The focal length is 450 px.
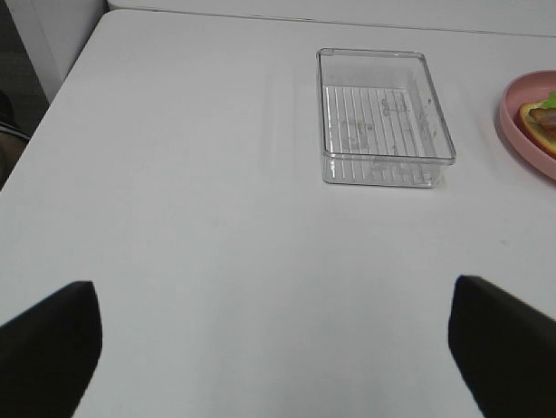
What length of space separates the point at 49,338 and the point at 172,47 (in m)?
0.59

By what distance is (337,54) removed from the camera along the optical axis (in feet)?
1.81

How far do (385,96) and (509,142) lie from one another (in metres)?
0.16

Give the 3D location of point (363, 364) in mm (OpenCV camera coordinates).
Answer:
(67, 122, 360)

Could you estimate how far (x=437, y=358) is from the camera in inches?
14.43

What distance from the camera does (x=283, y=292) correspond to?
39.5 centimetres

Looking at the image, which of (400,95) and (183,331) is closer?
(183,331)

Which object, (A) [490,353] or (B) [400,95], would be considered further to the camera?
(B) [400,95]

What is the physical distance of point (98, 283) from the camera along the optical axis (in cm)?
39.1

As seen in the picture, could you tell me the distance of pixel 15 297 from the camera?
14.88 inches

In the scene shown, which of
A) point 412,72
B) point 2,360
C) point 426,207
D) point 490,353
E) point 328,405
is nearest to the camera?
point 2,360

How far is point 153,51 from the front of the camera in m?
0.61

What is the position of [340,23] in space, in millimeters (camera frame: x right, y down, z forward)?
(96, -287, 685)

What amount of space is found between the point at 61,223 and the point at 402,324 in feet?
1.06

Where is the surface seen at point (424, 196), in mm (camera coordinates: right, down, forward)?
(155, -14, 477)

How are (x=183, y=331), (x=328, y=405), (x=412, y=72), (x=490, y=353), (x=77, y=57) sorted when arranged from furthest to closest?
1. (x=77, y=57)
2. (x=412, y=72)
3. (x=183, y=331)
4. (x=328, y=405)
5. (x=490, y=353)

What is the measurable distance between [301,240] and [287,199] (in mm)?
53

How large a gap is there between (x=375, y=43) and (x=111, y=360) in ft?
1.79

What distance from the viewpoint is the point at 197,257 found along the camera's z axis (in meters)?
0.41

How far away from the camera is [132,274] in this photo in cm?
39.8

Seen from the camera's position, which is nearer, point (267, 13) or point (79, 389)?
point (79, 389)

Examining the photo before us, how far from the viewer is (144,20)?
0.66 m

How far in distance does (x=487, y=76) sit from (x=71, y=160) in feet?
1.79
